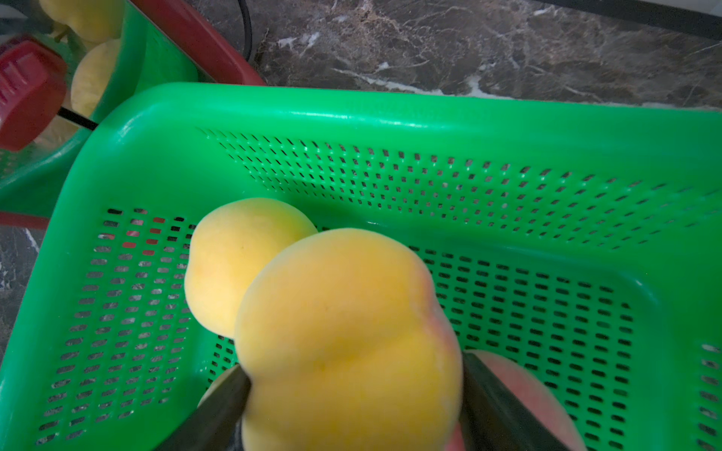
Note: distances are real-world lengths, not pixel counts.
| distance between point x=267, y=424 and point x=328, y=340 | 26 mm |
| depth offset point x=223, y=95 relative to point x=333, y=413 | 62 mm |
| point x=220, y=369 observed depth | 204 mm |
| measured depth of point x=328, y=340 | 68 mm |
| depth to point x=565, y=92 | 180 mm |
